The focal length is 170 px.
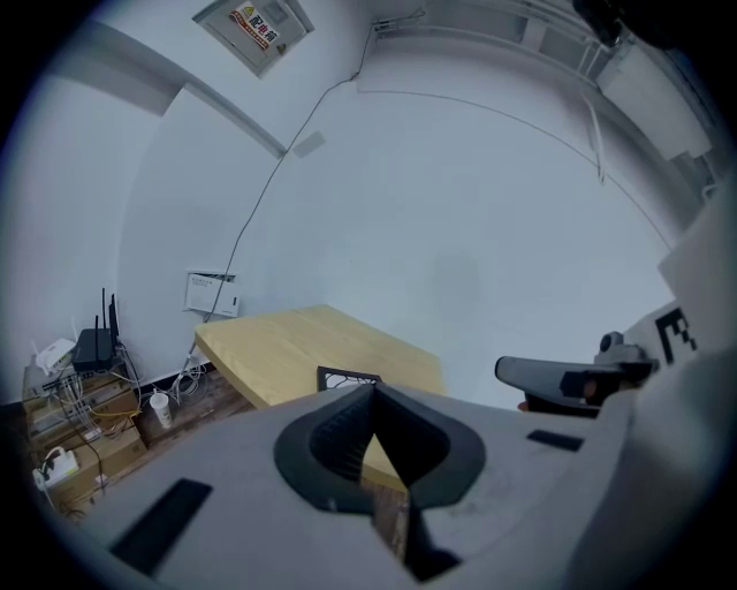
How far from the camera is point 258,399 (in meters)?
0.224

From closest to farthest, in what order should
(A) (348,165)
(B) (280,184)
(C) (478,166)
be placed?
(C) (478,166)
(A) (348,165)
(B) (280,184)

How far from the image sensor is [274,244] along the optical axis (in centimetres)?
92.3

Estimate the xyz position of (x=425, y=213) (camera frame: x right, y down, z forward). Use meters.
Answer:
(0.245, -0.364, 0.718)

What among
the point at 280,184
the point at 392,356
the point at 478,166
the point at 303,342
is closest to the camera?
the point at 303,342

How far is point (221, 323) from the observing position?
1.151 ft

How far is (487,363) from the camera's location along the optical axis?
675 mm

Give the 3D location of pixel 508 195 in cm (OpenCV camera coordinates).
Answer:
(63.0, -45.7, 60.8)

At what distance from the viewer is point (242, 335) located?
0.347 metres

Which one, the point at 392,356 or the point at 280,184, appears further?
the point at 280,184

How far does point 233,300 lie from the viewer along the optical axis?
0.794 m

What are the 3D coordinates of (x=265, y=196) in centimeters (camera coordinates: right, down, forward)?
(-62.1, -58.0, 85.2)

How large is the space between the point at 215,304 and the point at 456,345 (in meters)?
1.213

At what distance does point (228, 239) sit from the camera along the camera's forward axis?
75.5cm

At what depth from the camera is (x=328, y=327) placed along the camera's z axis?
0.599 meters

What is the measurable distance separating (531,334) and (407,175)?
0.942m

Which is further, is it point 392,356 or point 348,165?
point 348,165

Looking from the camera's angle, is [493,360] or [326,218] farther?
[326,218]

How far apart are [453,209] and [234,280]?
124.7 centimetres

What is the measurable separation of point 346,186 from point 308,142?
0.405 m

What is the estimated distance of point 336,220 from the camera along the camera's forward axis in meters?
0.823

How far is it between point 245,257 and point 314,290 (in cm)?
51.2

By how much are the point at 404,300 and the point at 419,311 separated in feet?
0.274
